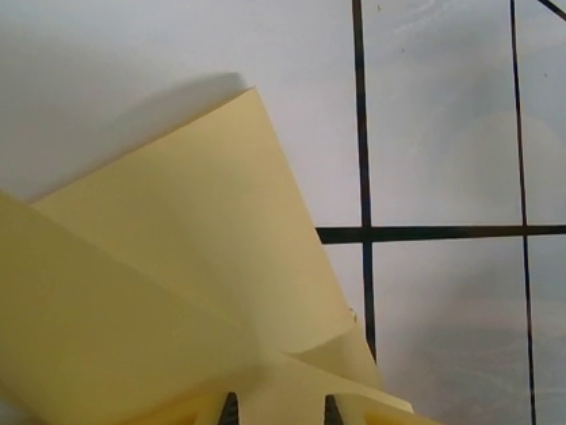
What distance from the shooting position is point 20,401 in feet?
0.248

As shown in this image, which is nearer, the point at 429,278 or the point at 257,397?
the point at 257,397

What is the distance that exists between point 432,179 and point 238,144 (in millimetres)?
76

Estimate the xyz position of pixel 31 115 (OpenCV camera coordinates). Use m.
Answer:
(-0.038, -0.015, 0.080)

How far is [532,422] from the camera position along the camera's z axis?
0.662 ft

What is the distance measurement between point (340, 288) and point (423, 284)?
3.8 centimetres

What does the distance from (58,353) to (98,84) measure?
43 millimetres

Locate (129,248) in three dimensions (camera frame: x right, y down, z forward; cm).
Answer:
(-2.6, 0.6, 8.9)

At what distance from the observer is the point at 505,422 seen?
7.29 inches

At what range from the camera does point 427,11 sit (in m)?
0.164

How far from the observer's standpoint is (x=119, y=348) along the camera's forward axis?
0.084 m

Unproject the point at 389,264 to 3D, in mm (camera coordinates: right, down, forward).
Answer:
(28, 14, 142)

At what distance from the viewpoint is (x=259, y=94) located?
4.40 inches

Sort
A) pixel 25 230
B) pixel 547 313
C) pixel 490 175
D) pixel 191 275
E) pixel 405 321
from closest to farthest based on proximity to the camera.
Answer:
1. pixel 25 230
2. pixel 191 275
3. pixel 405 321
4. pixel 490 175
5. pixel 547 313

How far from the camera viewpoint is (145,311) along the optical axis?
3.44 inches

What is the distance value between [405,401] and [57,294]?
10.1cm

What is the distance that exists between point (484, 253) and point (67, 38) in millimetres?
146

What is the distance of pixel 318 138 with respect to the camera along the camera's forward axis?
0.412ft

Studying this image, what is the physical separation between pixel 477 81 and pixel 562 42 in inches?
3.76

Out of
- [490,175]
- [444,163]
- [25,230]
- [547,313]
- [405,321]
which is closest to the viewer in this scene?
[25,230]

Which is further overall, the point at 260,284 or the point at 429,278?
the point at 429,278

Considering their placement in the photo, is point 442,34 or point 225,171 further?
point 442,34

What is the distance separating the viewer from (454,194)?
169 mm
